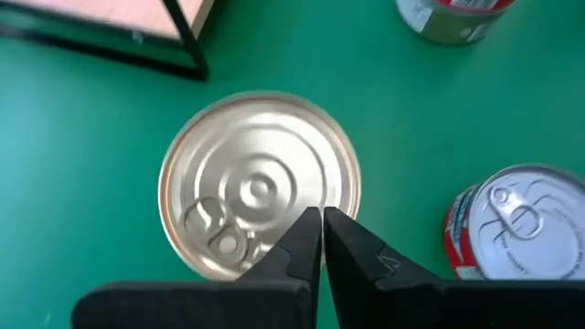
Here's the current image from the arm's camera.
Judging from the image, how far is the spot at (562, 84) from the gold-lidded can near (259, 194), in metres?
I'd say 0.252 metres.

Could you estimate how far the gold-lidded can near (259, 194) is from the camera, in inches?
It's about 5.2 inches away.

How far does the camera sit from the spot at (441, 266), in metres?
It's 0.186 metres away.

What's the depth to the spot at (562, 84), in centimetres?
I'd say 22.5 centimetres.

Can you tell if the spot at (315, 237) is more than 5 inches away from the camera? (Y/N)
N

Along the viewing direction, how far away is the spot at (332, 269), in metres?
0.089 metres.

